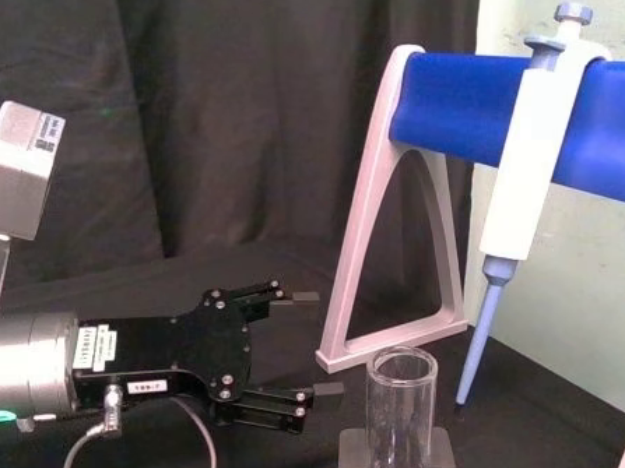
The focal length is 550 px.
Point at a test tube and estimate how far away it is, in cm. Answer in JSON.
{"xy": [400, 393], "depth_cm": 14.0}
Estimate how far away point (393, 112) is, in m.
0.439
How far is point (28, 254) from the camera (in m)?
0.658
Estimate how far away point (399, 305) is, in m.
0.631
